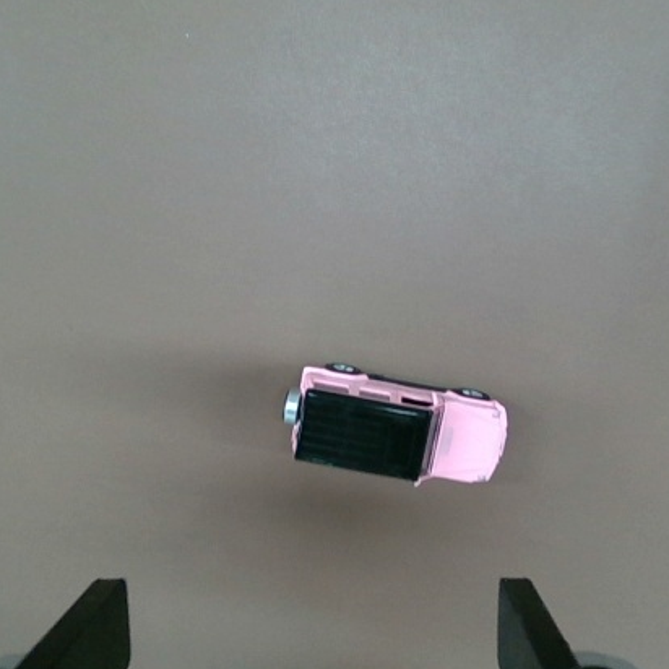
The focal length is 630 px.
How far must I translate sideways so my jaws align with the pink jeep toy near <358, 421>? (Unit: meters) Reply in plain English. For the fingers to line up with the pink jeep toy near <358, 421>, the hand should shift 0.012 meters right.
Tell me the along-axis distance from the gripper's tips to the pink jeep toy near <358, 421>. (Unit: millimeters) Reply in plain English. The approach-axis offset between the TCP and the pink jeep toy near <358, 421> is 179 millimeters.
